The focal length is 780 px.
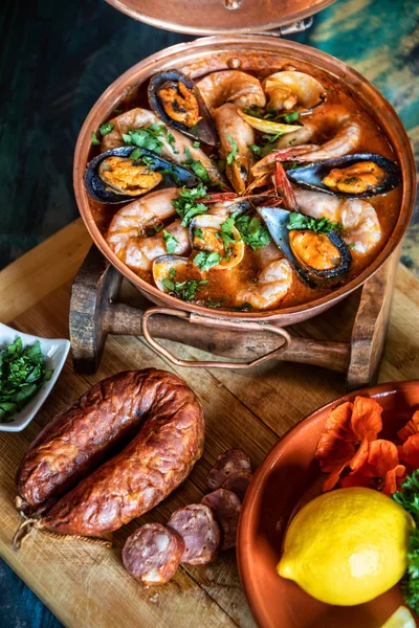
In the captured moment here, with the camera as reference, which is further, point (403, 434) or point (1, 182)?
point (1, 182)

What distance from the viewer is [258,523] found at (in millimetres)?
2232

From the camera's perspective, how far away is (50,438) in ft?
8.13

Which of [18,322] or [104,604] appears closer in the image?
[104,604]

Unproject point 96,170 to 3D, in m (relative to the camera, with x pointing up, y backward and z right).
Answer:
(0.49, -2.66, -0.38)

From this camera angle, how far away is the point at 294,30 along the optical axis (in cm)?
284

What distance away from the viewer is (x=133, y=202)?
2613mm

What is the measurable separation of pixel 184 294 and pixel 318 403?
66 cm

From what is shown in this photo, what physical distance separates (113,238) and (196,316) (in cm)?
40

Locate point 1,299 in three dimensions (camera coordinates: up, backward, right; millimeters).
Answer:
(55, -3016, -804)

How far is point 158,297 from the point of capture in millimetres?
2482

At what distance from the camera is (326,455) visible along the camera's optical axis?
2.33m

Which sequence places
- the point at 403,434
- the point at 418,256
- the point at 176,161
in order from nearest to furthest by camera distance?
the point at 403,434 → the point at 176,161 → the point at 418,256

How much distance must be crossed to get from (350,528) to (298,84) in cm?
163

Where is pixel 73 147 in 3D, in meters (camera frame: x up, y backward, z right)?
(0.81, -3.77, -0.66)

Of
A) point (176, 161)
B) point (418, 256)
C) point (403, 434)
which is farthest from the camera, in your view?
point (418, 256)

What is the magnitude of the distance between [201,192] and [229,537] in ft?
3.66

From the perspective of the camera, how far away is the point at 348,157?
8.68 ft

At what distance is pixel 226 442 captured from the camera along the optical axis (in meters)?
2.71

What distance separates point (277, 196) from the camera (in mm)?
2590

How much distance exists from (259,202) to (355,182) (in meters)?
0.32

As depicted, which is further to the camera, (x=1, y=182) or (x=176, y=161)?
(x=1, y=182)

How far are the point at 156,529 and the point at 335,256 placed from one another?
40.0 inches
